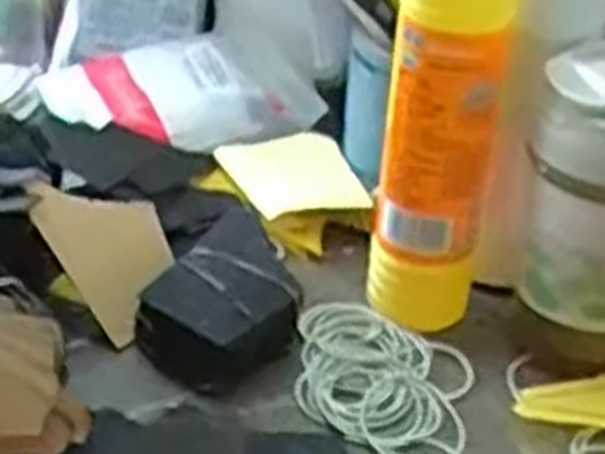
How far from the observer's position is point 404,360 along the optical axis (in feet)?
1.93

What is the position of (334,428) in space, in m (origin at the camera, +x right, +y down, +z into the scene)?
(0.015, 0.095, 0.548)

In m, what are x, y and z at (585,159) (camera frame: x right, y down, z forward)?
(0.124, -0.029, 0.515)

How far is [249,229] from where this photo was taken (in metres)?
0.62

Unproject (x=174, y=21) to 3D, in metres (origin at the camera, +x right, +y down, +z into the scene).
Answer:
(-0.087, -0.139, 0.795)

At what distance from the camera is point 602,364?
1.914 ft

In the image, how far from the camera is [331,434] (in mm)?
544

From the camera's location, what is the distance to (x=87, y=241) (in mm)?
564

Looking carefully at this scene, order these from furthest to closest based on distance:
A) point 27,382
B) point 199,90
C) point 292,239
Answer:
1. point 199,90
2. point 292,239
3. point 27,382

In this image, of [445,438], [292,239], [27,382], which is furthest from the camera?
[292,239]

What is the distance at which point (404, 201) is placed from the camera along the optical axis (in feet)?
1.88

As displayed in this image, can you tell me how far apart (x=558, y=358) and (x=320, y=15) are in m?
0.25

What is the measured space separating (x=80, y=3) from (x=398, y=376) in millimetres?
366

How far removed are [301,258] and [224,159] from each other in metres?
0.11

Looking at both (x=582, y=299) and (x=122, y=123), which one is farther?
(x=122, y=123)

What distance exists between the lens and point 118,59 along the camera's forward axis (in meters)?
0.77

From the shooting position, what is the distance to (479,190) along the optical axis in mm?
577

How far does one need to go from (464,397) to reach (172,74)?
0.30m

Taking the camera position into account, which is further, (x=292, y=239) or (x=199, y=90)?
(x=199, y=90)

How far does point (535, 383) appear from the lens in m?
0.57

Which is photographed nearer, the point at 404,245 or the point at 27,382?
the point at 27,382

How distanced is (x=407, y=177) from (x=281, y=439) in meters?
0.14

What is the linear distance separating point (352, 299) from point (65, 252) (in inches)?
6.60
